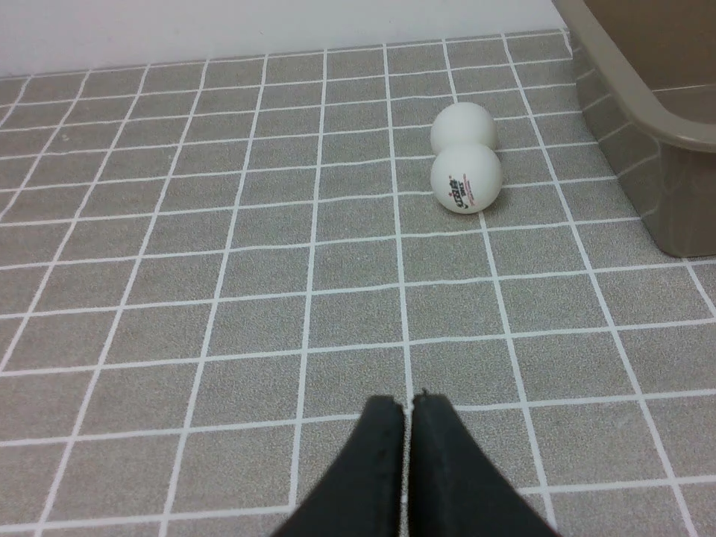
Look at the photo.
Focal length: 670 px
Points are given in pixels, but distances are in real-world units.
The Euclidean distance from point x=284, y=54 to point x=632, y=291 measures 351 mm.
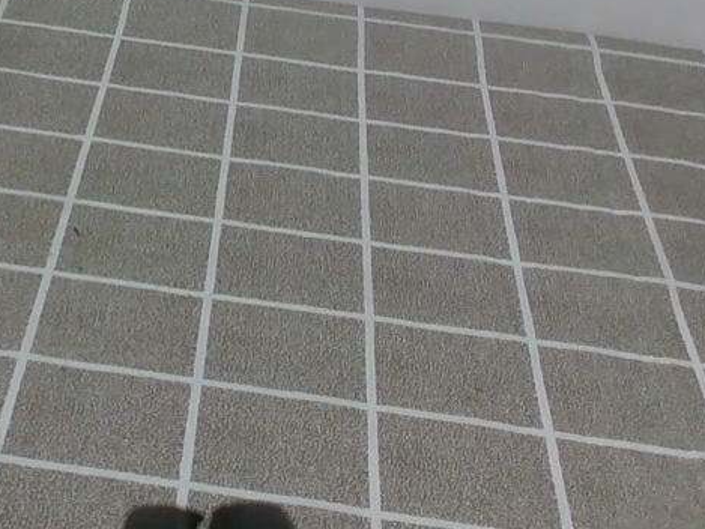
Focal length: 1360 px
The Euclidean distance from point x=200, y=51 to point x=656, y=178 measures 179 mm.
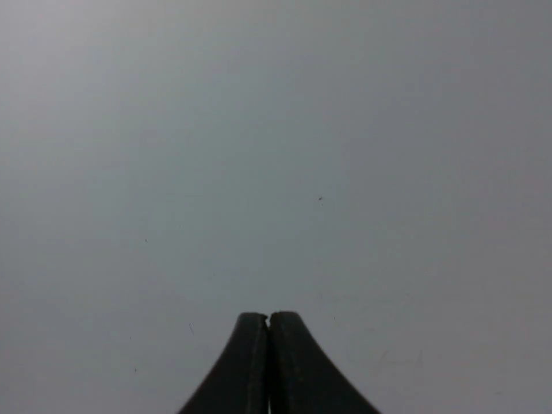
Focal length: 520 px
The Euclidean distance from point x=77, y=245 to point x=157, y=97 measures 228 mm.
